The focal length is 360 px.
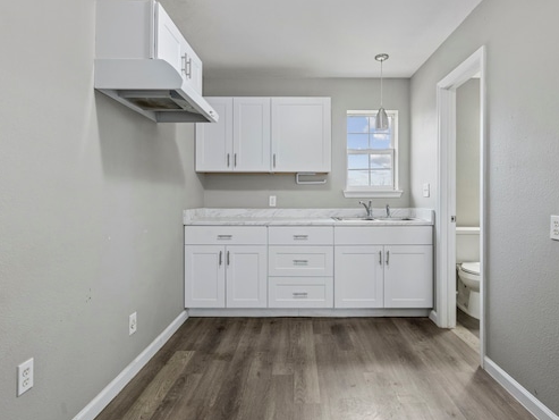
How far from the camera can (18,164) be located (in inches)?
52.0

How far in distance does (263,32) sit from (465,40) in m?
1.49

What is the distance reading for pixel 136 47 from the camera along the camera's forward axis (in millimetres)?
1841

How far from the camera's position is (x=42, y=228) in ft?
4.75

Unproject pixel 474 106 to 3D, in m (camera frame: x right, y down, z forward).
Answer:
(2.09, -1.11, 3.77)

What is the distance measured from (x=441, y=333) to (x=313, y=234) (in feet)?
4.37

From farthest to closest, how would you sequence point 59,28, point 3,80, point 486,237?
1. point 486,237
2. point 59,28
3. point 3,80

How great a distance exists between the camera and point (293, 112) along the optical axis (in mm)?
3577

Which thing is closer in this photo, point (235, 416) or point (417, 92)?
point (235, 416)

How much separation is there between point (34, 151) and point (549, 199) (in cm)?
229

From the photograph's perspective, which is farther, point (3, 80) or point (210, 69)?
point (210, 69)

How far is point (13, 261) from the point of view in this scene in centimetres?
131

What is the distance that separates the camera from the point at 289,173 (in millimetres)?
3797

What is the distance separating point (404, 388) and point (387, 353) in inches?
18.4

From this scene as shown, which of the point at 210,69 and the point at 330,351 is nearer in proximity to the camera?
the point at 330,351

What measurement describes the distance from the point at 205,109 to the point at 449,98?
2.07m

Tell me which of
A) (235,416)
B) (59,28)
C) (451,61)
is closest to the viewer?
(59,28)

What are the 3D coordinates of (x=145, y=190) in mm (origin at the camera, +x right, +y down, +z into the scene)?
(-903, -136, 2423)

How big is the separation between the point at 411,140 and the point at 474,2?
1587 millimetres

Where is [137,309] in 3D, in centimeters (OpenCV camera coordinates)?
(-91, 63, 231)

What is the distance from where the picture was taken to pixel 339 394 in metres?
2.01

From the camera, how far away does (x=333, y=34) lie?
279cm

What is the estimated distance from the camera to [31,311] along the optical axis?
1393 mm
